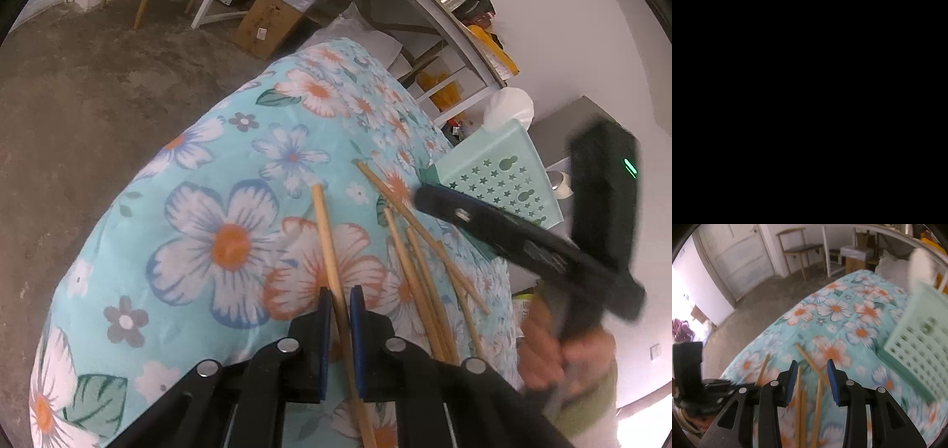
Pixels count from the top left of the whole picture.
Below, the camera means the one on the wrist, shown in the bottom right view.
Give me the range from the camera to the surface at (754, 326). 904 millimetres
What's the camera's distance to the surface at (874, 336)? 178 millimetres
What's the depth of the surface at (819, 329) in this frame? 192 millimetres
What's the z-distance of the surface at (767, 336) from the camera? 210 millimetres
